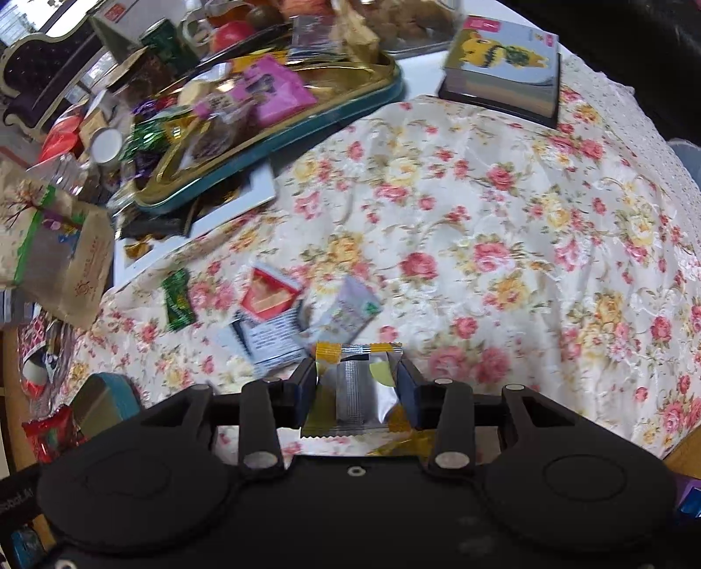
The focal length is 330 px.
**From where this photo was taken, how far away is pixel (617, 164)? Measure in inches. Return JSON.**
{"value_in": 8.3}

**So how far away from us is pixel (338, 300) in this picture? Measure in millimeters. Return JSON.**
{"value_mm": 224}

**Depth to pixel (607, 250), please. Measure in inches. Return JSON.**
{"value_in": 8.0}

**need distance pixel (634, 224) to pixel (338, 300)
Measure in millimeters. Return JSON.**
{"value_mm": 258}

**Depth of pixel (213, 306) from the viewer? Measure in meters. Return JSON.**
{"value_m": 0.274}

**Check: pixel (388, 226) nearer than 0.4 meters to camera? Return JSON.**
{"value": true}

